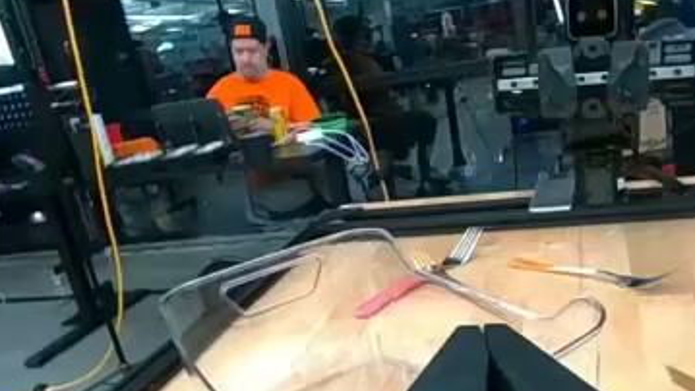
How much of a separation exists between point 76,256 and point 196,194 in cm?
108.3

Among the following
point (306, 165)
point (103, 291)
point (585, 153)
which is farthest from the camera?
point (103, 291)

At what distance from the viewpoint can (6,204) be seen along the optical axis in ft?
8.34

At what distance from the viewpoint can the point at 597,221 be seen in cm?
70.9

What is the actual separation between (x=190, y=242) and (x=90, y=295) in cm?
107.5

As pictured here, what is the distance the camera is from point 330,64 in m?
3.64

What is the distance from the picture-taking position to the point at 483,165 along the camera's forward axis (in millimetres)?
3578

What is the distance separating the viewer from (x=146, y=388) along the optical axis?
0.52m

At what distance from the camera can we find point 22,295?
3.81 m

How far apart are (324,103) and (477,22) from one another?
3.162ft

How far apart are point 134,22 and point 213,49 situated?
476 millimetres

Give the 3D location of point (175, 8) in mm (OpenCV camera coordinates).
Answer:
(-951, -1041, 3724)

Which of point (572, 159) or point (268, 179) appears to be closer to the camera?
point (572, 159)

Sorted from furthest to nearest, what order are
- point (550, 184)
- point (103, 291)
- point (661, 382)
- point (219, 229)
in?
point (219, 229) → point (103, 291) → point (550, 184) → point (661, 382)

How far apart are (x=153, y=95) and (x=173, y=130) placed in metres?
1.35

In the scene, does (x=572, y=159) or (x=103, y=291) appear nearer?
(x=572, y=159)

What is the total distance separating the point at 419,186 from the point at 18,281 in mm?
2539

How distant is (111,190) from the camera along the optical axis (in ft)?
7.93

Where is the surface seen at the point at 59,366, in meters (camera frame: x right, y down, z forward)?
(-1.220, 0.734, 2.768)

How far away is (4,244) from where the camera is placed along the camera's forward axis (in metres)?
4.44

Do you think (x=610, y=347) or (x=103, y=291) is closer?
(x=610, y=347)

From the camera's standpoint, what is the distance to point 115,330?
268.1 centimetres

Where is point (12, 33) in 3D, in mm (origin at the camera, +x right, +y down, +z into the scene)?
(-1782, -859, 3643)
